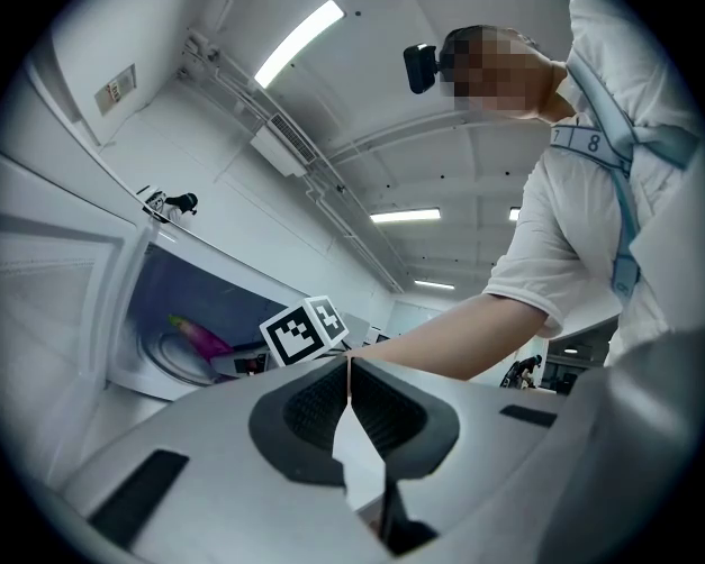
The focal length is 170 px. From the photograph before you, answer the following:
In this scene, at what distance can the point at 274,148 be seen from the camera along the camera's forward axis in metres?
1.980

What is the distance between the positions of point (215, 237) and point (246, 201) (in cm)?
76.8

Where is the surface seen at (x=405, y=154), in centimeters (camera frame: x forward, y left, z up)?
(223.7, -84.1, 201.4)

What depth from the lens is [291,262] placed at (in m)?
3.188

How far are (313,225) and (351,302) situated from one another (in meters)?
2.367

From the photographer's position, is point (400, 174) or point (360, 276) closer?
point (400, 174)

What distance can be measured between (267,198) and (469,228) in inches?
161.99

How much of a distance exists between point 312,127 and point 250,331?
3.048 m

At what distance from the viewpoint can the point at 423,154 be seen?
2122mm

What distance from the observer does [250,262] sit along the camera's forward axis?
259.3cm

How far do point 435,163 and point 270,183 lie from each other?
277.8 cm

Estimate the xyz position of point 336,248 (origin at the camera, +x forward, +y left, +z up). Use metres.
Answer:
(4.016, 0.378, 0.800)

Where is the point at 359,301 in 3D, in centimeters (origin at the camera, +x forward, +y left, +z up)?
(502.3, -20.1, -58.7)

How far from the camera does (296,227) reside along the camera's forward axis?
10.288 feet

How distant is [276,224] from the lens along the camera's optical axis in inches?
110.80

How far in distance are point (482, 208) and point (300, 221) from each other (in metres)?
3.528

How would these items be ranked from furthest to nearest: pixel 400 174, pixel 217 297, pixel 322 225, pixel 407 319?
pixel 407 319 > pixel 322 225 > pixel 400 174 > pixel 217 297

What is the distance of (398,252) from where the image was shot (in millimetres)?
5444

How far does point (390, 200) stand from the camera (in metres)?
3.374

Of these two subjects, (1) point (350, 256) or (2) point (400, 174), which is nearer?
(2) point (400, 174)

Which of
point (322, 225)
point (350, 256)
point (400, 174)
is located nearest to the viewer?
point (400, 174)

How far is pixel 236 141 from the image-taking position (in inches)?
73.96

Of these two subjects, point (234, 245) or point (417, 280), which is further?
point (417, 280)
